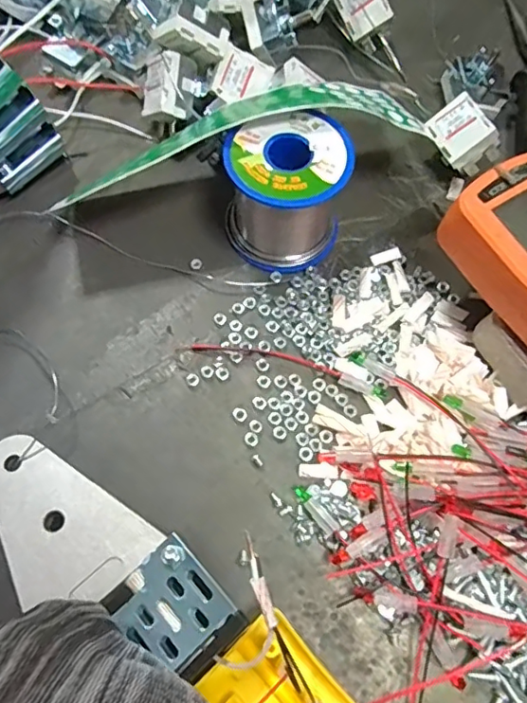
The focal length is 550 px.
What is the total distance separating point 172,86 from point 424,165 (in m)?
0.168

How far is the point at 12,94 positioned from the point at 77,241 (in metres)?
0.083

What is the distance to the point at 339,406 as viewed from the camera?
0.292 metres

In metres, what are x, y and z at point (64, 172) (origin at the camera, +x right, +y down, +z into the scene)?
(-0.126, -0.113, 0.352)

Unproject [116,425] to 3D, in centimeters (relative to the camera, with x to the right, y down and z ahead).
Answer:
(-7.6, 3.8, 28.5)

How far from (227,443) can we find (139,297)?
0.099 m

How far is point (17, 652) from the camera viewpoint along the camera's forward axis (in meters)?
0.148

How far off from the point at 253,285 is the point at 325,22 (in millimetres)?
228

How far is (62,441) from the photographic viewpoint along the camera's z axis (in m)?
0.279

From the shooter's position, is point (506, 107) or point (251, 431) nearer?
point (251, 431)

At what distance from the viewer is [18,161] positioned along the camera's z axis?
12.60 inches

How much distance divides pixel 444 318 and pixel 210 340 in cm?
13.1

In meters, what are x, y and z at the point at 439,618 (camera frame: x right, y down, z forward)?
(0.079, 0.120, 0.249)

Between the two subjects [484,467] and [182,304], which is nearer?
[484,467]

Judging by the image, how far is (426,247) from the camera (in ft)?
1.097

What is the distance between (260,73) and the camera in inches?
13.88

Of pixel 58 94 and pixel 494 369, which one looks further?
pixel 58 94

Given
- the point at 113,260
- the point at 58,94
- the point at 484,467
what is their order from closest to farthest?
the point at 484,467
the point at 113,260
the point at 58,94

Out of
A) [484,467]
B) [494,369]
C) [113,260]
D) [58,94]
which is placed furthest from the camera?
[58,94]

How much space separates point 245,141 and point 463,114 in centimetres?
14.3

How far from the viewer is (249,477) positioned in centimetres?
27.7

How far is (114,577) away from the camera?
0.238 meters

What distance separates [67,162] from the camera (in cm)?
35.2
